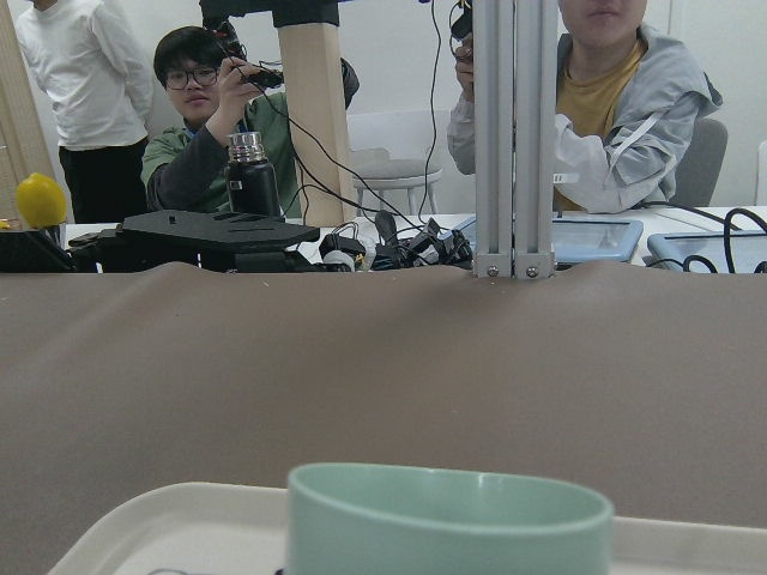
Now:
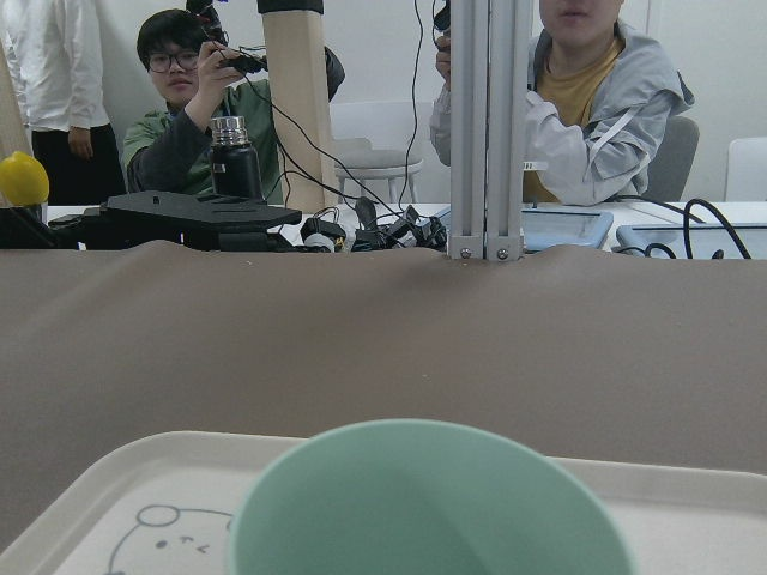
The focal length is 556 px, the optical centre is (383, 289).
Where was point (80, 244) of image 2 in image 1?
[98, 266]
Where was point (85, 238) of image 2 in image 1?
[103, 259]
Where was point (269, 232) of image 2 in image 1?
[286, 251]
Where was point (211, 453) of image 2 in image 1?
[224, 507]
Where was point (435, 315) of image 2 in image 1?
[463, 341]
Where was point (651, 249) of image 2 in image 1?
[690, 262]
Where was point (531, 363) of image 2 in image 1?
[571, 396]
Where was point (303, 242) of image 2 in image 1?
[322, 259]
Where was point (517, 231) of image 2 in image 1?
[547, 248]
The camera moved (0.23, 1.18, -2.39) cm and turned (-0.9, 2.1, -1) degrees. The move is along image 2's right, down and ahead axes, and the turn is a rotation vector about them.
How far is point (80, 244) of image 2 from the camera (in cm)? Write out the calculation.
Same point in image 1: (98, 266)
Lens distortion: small
Without the rotation = (98, 266) rotated by (0.9, -2.1, 1) degrees = (72, 251)
Disparity in x = 72 − 80 = -8 px, too small to triangulate
Estimated depth ≈ 68.8 cm
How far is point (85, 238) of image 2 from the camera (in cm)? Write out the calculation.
Same point in image 1: (103, 259)
Lens distortion: small
Without the rotation = (103, 259) rotated by (0.9, -2.1, 1) degrees = (77, 244)
Disparity in x = 77 − 85 = -8 px, too small to triangulate
Estimated depth ≈ 67.7 cm
